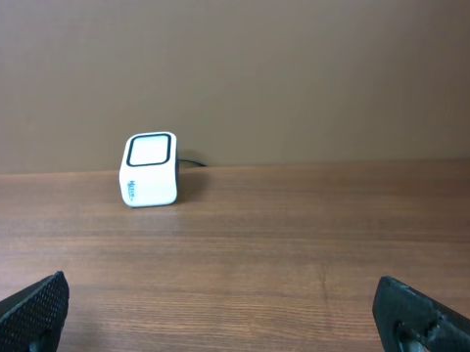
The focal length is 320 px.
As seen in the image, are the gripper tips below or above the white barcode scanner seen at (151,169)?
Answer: below
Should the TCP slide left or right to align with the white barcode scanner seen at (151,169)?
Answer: left
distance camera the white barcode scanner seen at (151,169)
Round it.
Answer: 20in
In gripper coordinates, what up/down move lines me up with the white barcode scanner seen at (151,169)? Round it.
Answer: 5in down
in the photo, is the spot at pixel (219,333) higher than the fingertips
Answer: no
